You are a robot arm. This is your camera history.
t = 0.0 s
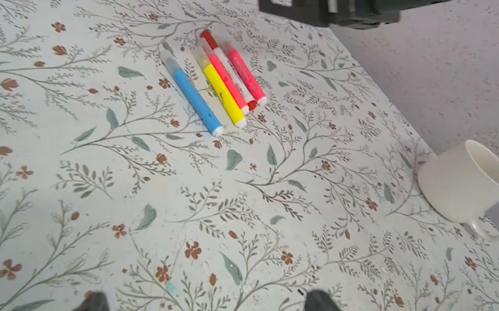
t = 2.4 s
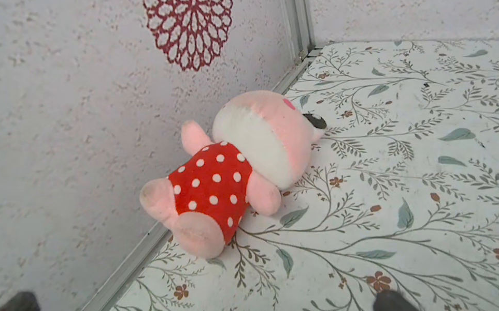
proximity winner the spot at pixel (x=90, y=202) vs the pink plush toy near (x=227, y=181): the pink plush toy near (x=227, y=181)
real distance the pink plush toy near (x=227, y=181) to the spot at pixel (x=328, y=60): 0.334 meters
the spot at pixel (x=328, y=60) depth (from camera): 0.570 meters
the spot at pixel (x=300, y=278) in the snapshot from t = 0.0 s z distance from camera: 0.372 meters
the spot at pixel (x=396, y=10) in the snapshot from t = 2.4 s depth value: 0.572 meters
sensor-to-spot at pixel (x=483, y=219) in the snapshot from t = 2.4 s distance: 0.307 meters
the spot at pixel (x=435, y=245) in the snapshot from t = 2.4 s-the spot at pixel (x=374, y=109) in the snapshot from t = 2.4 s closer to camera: the spot at pixel (x=435, y=245) in the snapshot from t = 2.4 s
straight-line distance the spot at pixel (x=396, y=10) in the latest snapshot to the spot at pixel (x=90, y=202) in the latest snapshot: 0.530 meters
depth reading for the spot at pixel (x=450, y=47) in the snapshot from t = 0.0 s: 0.694 meters
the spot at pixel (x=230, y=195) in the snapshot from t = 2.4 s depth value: 0.320 meters
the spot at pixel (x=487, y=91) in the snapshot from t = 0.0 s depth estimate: 0.665 meters
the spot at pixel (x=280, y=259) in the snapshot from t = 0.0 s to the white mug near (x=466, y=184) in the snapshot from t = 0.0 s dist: 0.319 meters
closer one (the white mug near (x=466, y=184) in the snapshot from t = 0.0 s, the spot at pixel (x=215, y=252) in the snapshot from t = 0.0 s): the spot at pixel (x=215, y=252) in the snapshot from t = 0.0 s
